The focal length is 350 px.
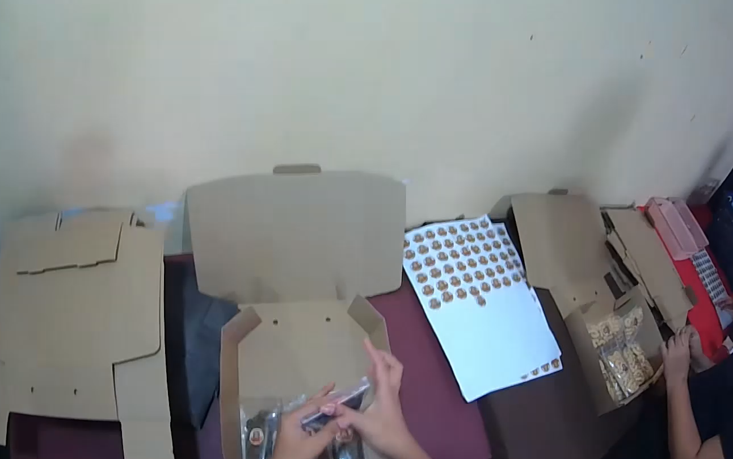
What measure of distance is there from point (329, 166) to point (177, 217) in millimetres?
383

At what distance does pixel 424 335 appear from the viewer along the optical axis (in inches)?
30.83

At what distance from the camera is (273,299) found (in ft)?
2.54

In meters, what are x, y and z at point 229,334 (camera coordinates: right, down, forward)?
(-0.274, 0.209, 0.638)

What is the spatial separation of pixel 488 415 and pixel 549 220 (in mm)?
629

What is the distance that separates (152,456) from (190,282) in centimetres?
44.7

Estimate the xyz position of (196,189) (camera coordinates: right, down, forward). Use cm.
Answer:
(-37.7, -9.2, 70.6)

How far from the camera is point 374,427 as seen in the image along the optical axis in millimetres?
391

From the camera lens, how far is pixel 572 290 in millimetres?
916

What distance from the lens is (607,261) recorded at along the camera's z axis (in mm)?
1022

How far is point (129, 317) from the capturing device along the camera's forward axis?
1.646ft

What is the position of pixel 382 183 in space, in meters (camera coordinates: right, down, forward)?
(0.036, -0.105, 0.794)

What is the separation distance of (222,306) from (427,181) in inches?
24.05

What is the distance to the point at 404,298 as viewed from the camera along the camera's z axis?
0.84m

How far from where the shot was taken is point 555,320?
32.95 inches

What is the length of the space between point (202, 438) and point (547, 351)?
2.749 ft

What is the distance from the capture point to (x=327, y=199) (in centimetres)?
77.7

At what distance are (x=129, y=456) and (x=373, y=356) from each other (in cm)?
43.7
